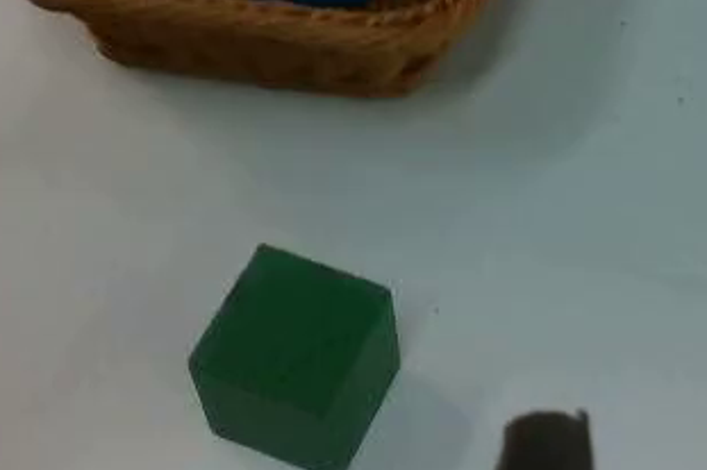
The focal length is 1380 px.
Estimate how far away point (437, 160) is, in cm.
54.5
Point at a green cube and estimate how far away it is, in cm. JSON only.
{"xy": [296, 357], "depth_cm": 43.5}
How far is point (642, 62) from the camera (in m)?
0.578
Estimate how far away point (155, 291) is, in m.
0.507
